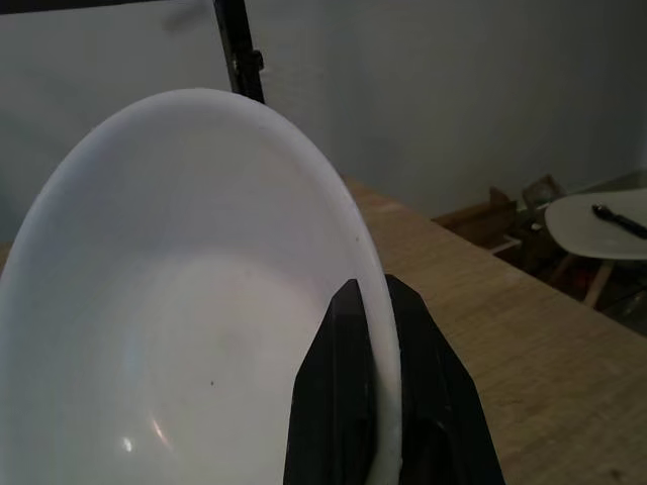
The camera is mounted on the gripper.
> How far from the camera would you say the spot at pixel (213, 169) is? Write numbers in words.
Twelve centimetres.
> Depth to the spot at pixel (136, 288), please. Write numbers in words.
Fourteen centimetres.
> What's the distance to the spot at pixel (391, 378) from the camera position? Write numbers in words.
Seven centimetres.
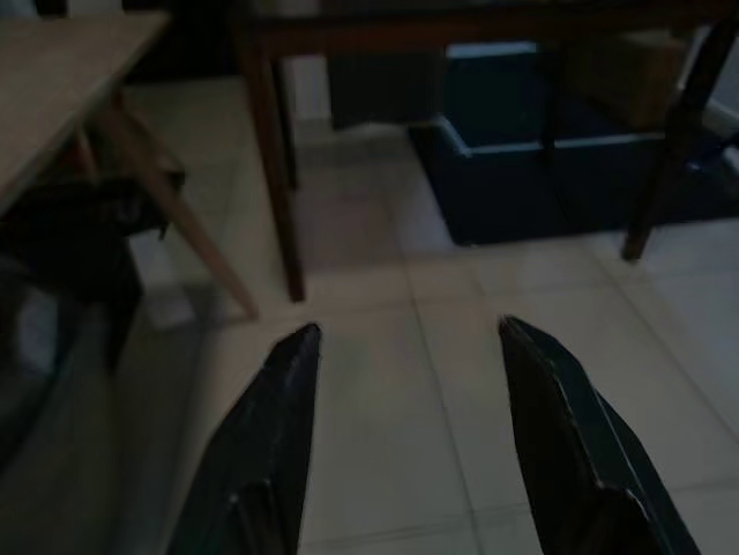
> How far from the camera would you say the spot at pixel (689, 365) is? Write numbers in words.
One hundred one centimetres.
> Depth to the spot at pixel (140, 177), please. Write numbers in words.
Eighty-two centimetres.
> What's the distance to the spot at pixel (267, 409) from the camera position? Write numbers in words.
Eight centimetres.
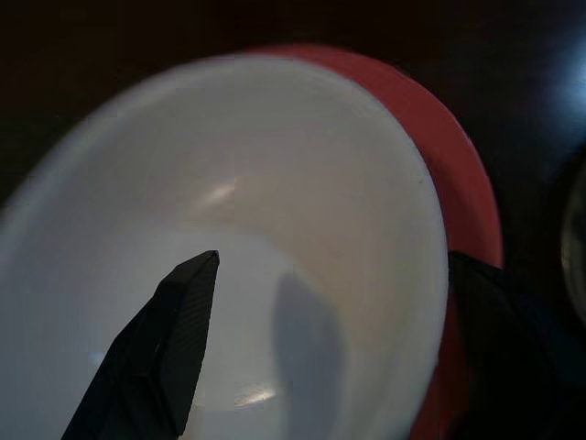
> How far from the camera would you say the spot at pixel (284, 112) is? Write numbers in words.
Fourteen centimetres.
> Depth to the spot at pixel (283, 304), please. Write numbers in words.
Fourteen centimetres.
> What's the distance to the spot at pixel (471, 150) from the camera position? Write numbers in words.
Thirteen centimetres.
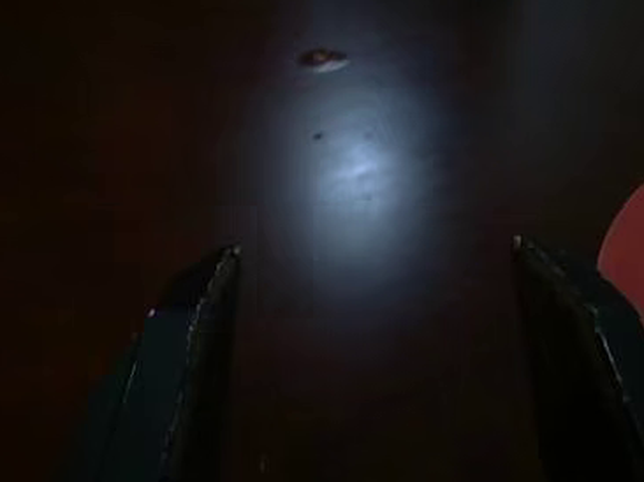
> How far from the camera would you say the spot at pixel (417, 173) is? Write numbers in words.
Thirty-one centimetres.
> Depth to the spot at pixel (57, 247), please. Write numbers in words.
Twenty-eight centimetres.
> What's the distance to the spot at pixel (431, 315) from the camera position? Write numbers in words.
Twenty-five centimetres.
